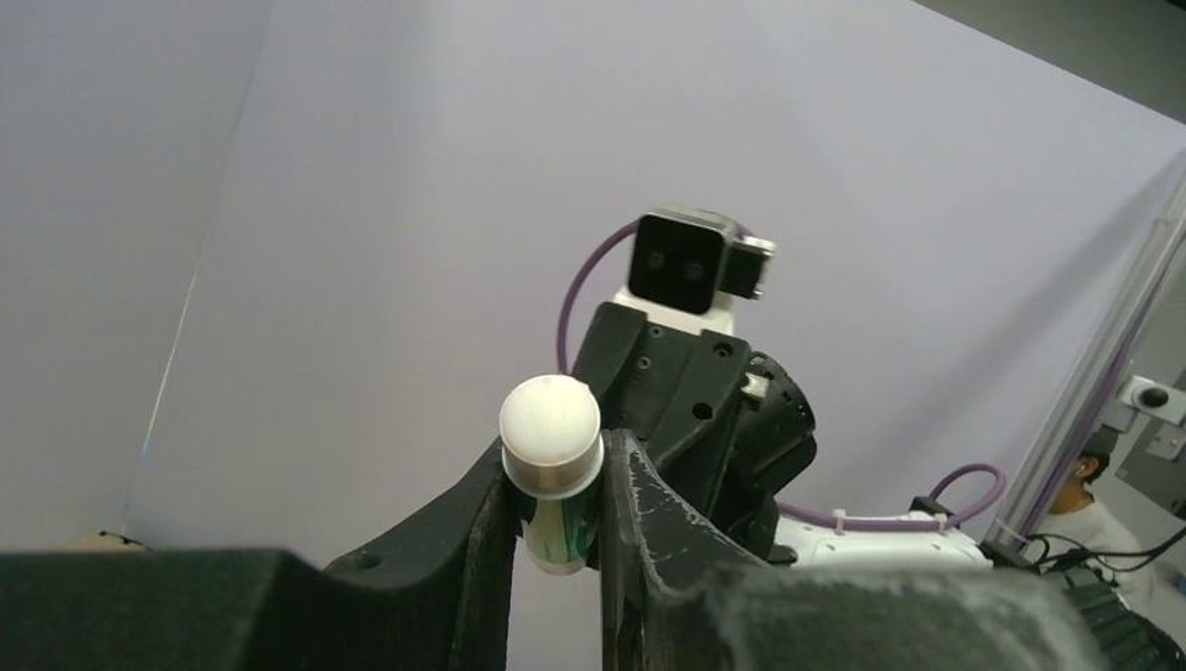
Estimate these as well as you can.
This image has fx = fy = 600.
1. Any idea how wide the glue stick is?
1.6 cm
